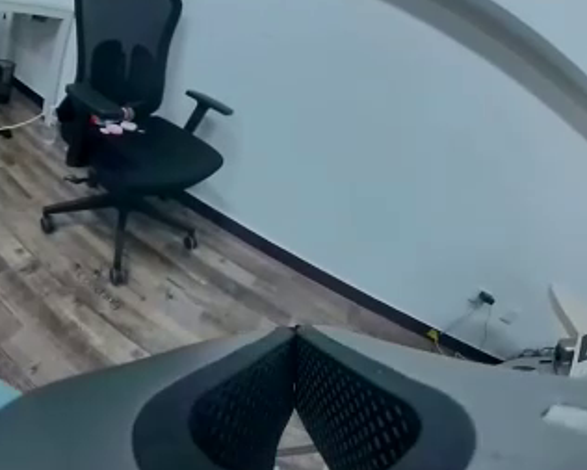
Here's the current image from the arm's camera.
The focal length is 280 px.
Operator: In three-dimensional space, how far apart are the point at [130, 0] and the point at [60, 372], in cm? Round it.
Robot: They're about 130 centimeters apart.
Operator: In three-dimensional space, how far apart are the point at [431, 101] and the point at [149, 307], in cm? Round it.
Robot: They're about 137 centimeters apart.
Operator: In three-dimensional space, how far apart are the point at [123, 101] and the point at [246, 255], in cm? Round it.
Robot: They're about 92 centimeters apart.
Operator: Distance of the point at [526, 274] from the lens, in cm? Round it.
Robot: Its depth is about 125 centimeters.
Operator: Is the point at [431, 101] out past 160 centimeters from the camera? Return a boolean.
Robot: False
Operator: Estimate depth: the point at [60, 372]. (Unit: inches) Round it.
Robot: Close to 25 inches.
